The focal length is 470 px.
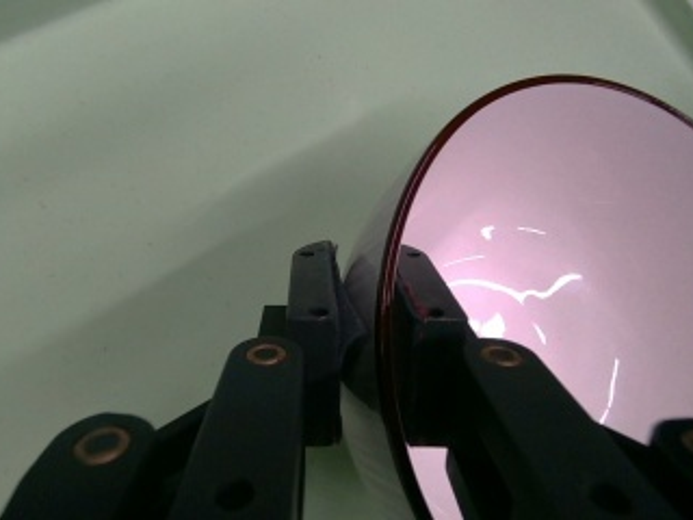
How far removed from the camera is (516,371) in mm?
70

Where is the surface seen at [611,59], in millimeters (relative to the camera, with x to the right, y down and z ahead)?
(117, -89, 217)

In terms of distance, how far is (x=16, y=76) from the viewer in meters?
0.120

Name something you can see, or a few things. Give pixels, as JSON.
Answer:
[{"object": "bowl", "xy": [590, 269]}]

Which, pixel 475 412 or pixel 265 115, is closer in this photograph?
pixel 475 412

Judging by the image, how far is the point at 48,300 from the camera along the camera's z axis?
11.2 cm

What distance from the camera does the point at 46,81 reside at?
0.403 feet

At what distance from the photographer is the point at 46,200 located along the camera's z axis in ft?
0.382

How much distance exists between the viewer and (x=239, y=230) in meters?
0.135

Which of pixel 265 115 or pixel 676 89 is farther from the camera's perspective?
pixel 676 89

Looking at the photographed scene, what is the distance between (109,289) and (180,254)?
0.067 feet

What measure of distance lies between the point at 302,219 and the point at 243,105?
1.59 inches

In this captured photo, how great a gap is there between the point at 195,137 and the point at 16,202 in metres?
0.051

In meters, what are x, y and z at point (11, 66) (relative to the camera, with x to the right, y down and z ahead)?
(-0.091, -0.053, 0.120)

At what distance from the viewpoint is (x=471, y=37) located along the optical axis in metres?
0.187

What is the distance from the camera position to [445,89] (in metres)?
0.176

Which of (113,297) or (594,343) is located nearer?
(113,297)

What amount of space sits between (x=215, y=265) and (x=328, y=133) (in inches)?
2.27
